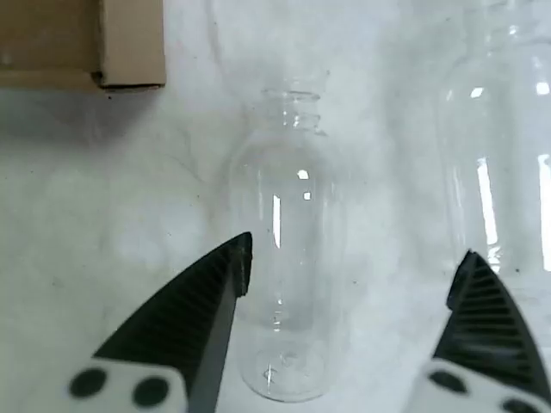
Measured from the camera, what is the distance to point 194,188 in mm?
160

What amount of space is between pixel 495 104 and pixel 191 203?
4.86 inches

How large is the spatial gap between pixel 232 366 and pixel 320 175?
0.10m

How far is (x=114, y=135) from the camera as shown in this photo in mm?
156

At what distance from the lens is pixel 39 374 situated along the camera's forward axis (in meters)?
0.19

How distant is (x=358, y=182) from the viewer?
155 mm

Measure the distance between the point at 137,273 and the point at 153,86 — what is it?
80 millimetres

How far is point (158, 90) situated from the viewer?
0.15 m

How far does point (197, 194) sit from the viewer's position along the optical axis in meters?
0.16

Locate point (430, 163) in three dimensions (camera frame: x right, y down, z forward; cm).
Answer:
(5.7, -1.7, 15.1)

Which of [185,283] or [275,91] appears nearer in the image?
[185,283]

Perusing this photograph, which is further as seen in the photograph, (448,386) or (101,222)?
(101,222)

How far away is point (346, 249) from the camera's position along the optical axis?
0.16 metres

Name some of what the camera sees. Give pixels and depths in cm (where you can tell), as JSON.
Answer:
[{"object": "uncapped clear bottle", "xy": [288, 259]}, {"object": "worktop", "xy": [104, 216], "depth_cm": 16.6}]

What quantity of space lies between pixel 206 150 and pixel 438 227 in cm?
9.9

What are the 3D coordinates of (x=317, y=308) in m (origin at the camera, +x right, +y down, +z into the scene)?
(0.015, 0.045, 0.171)

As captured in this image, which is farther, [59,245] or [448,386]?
[59,245]

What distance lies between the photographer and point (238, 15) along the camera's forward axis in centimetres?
14.1
